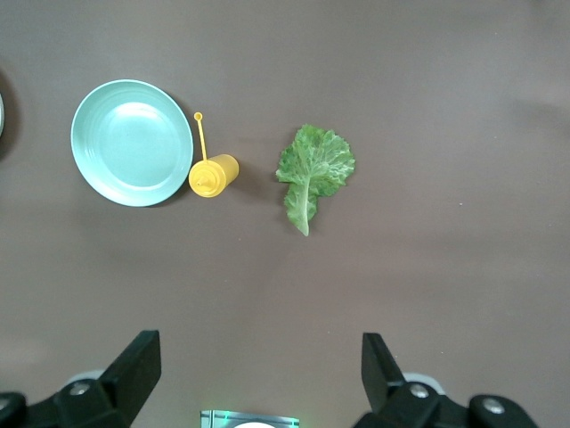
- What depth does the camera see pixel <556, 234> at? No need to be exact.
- 58 cm
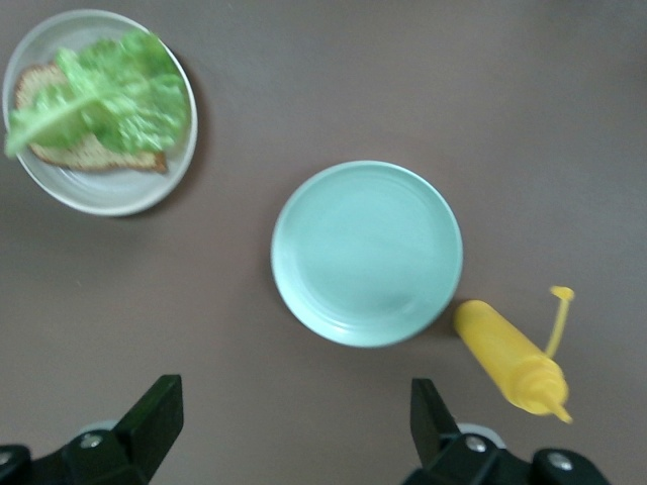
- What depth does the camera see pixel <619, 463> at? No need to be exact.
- 47 cm
